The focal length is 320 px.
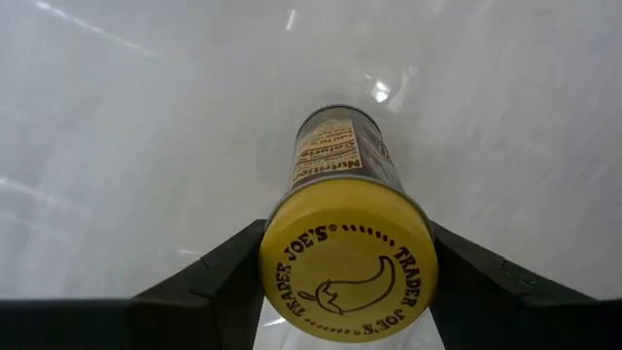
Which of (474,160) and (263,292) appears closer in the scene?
(263,292)

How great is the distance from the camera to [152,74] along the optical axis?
202 mm

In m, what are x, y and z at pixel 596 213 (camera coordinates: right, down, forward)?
(0.190, 0.024, 0.210)

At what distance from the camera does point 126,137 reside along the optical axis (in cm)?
21.1

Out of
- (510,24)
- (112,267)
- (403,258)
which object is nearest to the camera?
(403,258)

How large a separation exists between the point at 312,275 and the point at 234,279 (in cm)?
2.2

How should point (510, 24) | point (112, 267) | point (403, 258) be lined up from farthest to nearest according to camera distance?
point (112, 267) → point (510, 24) → point (403, 258)

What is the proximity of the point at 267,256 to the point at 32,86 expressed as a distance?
0.752ft

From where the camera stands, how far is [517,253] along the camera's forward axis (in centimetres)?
21.7

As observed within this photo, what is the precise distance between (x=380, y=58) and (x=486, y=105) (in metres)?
0.074

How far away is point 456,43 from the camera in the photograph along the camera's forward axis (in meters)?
0.192

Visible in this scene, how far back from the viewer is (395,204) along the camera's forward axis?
78mm

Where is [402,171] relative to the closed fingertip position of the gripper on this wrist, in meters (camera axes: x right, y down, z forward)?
(0.049, -0.023, 0.099)

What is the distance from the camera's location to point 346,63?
19.7cm

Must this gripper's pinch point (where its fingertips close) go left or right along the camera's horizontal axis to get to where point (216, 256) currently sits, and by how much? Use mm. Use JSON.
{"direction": "left", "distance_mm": 34}

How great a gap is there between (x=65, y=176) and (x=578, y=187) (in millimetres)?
350

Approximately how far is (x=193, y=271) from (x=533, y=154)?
8.65 inches

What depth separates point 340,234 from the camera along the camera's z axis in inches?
3.07

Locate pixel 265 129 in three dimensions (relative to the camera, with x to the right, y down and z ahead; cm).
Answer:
(-3.1, -3.2, 20.7)

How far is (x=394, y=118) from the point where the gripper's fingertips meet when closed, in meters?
0.117

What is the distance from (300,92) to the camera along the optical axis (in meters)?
0.201

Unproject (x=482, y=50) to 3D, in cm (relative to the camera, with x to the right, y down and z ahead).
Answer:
(10.4, -7.9, 19.3)

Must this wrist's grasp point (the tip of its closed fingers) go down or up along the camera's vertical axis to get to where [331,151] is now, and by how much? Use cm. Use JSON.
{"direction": "up", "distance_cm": 2.8}

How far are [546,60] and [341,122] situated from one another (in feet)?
0.476

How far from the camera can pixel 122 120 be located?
20.9 cm

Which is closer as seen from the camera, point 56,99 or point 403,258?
point 403,258

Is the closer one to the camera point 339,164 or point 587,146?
point 339,164
